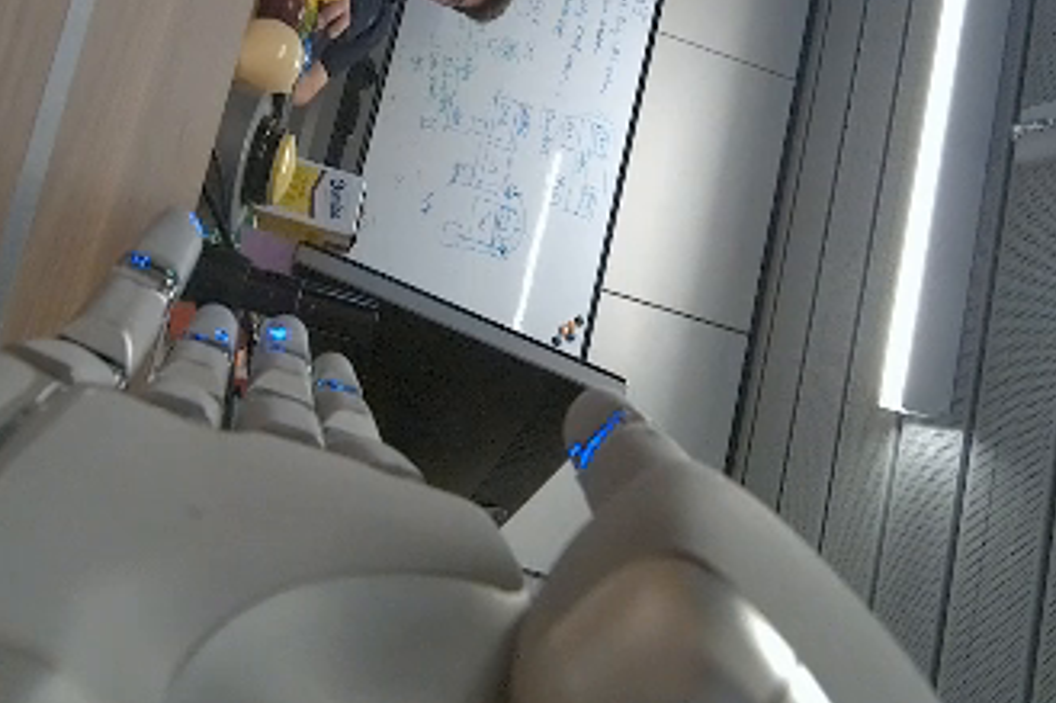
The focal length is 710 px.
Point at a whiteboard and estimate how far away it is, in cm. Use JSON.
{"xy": [511, 155], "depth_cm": 205.9}
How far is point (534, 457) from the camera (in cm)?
82.3
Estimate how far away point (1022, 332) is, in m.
1.52
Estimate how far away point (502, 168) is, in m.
2.05
